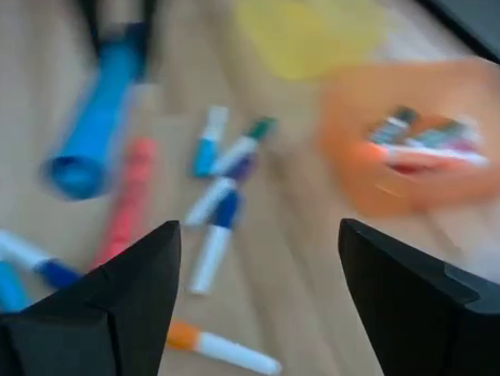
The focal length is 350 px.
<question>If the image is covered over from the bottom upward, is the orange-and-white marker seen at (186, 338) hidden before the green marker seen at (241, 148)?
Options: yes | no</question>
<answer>yes</answer>
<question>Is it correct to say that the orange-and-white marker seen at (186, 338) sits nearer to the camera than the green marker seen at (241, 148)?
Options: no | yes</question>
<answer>yes</answer>
